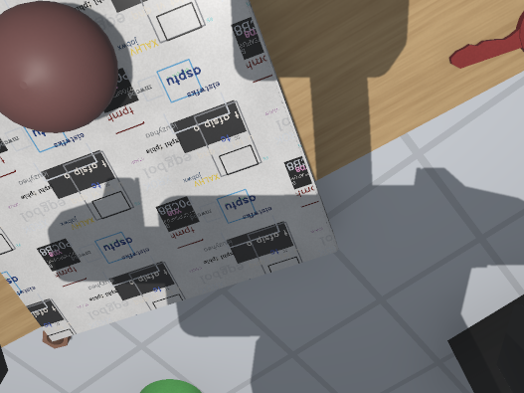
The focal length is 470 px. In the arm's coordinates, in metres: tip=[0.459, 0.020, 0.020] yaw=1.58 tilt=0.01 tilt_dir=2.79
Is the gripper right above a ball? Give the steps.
Ball: at (47, 67)
Spot straight below the gripper: (251, 135)
Gap right in the picture ~ -0.060 m
Gap up in the picture ~ 0.038 m
Picture right, in the arm's axes = (cos(yaw), sin(yaw)) = (cos(1.58), sin(1.58)) = (-0.009, 1.000)
Picture up, in the arm's axes = (-sin(yaw), cos(yaw)) = (-1.000, -0.009)
Move = gap right * picture right + gap up * picture up = -0.060 * (-0.009, 1.000) + 0.038 * (-1.000, -0.009) = (-0.037, -0.060) m
Target = tip + move = (0.459, 0.020) + (-0.037, -0.060) = (0.422, -0.040) m
Length of the move = sqrt((-0.037)**2 + (-0.060)**2) = 0.070 m
Lined up (within 0.02 m)? 0.070 >= 0.02, so no
